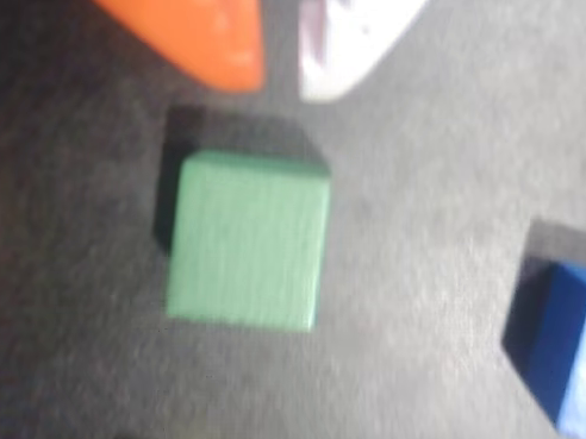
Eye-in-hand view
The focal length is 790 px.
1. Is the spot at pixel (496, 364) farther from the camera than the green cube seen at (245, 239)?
Yes
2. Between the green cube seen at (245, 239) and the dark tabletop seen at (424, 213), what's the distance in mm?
40 mm
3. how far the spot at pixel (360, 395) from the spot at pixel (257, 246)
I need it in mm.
44 mm
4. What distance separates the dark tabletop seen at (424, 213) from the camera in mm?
152 mm
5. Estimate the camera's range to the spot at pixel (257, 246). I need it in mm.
131 mm
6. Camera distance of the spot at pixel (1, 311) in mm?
147 mm
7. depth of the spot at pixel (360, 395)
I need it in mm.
156 mm
